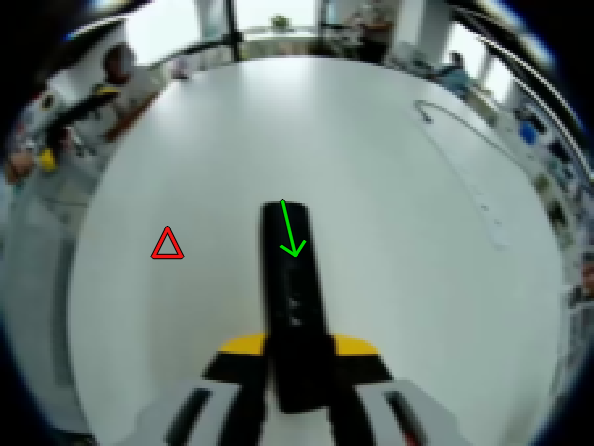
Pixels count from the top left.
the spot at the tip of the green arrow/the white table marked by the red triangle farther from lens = the white table marked by the red triangle
